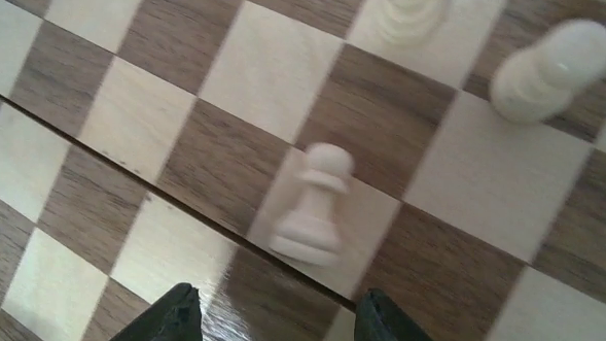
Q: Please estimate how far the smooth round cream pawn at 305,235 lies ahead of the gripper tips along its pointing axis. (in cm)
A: 1.3
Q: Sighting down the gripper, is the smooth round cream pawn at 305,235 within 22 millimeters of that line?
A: Yes
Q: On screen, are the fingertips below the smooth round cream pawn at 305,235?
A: Yes
